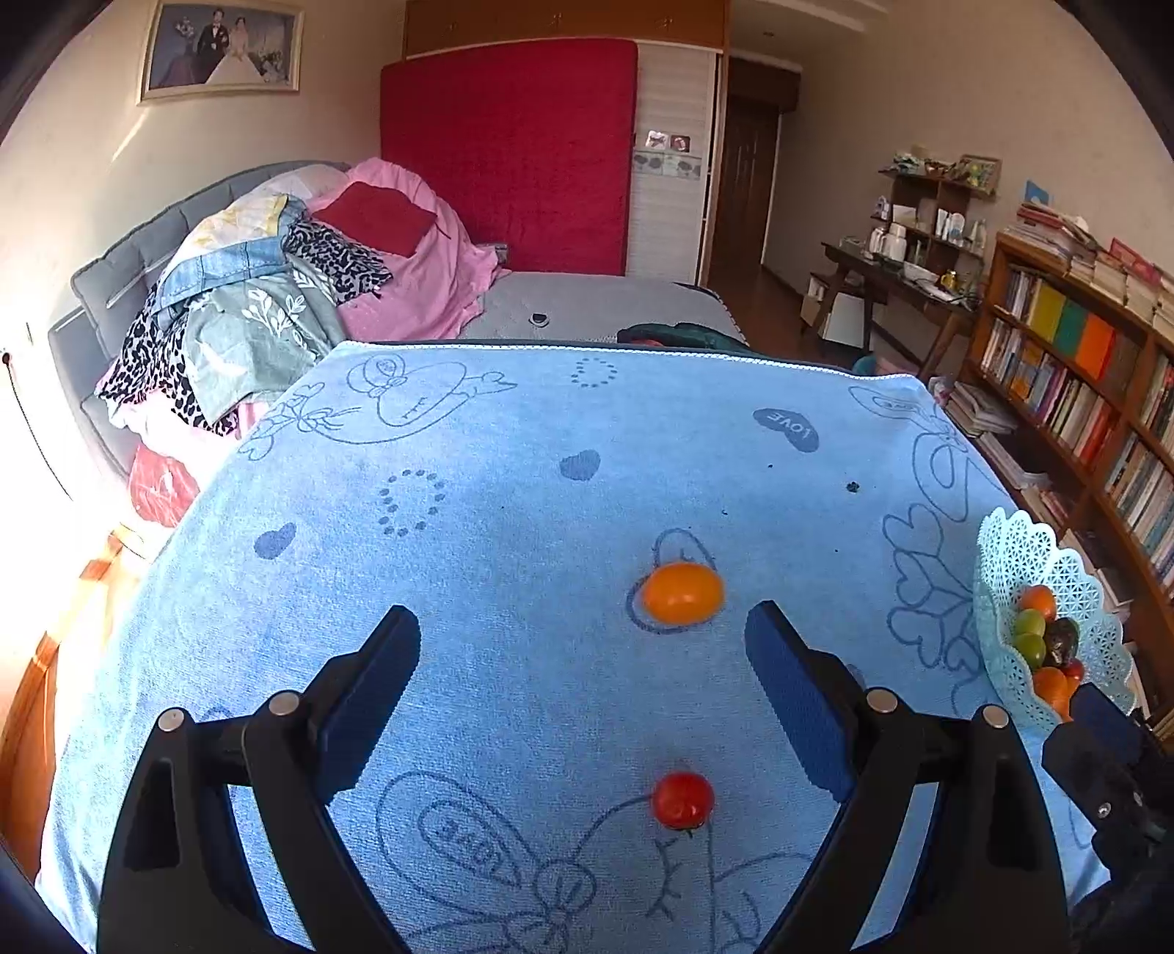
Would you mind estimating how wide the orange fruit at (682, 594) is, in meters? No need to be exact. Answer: Maybe 0.05 meters.
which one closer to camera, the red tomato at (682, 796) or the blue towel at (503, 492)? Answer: The red tomato, by the look of it.
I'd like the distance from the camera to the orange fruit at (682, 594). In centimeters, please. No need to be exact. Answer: Its depth is about 23 centimeters.
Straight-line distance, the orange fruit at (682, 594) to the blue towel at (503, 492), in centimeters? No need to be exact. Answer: Somewhere around 15 centimeters.
